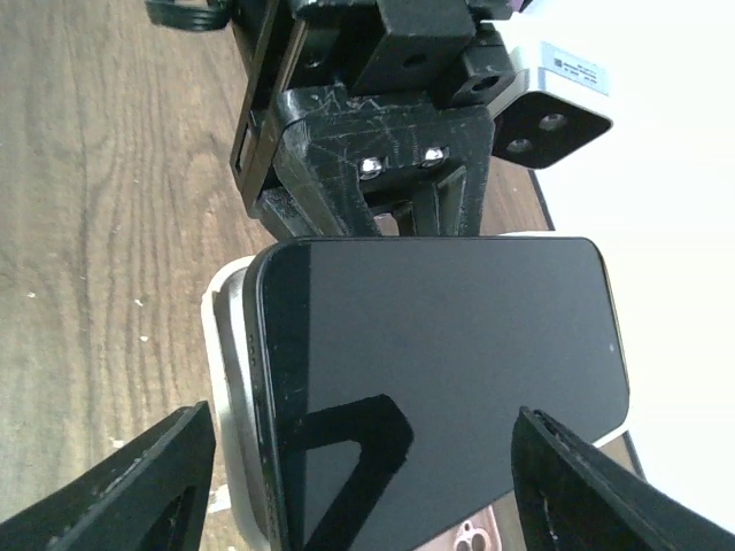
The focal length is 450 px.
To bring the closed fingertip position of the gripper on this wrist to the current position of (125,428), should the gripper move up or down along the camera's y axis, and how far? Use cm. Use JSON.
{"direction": "down", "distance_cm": 6.4}

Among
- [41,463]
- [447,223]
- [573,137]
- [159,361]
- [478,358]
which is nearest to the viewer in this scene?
[478,358]

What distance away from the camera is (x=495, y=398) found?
12.1cm

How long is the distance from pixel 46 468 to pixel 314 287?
0.266m

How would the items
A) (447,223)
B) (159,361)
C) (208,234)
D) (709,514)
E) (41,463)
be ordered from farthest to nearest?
(709,514) → (208,234) → (159,361) → (41,463) → (447,223)

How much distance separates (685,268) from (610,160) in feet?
0.514

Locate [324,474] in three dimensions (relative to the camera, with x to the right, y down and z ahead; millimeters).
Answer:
(-8, 40, 90)

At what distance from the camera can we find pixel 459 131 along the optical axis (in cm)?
13.3

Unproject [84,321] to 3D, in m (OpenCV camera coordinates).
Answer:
(-0.187, 0.031, 0.295)

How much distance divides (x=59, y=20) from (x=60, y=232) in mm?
190

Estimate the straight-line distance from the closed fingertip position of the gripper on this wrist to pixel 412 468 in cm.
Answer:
1.5

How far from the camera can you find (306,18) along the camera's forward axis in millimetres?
97

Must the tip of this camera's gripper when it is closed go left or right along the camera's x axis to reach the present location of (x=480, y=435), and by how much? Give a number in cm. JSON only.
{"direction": "right", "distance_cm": 2.8}

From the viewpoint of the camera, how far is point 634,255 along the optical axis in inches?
20.89

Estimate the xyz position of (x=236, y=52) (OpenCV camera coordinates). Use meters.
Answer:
(-0.127, -0.219, 0.437)

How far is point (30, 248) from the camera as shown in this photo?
295mm

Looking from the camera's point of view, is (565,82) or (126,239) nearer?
(565,82)

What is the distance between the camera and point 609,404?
15.5cm

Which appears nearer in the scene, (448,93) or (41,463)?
(448,93)

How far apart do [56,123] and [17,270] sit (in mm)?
119

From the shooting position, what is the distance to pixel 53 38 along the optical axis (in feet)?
1.158

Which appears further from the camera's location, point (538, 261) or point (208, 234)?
point (208, 234)

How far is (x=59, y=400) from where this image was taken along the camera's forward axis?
27.4 cm

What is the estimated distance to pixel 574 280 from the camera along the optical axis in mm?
154

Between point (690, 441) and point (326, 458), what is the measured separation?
0.560 metres

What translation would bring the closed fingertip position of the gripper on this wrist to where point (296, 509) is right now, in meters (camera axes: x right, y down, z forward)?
(-0.015, 0.011, -0.010)
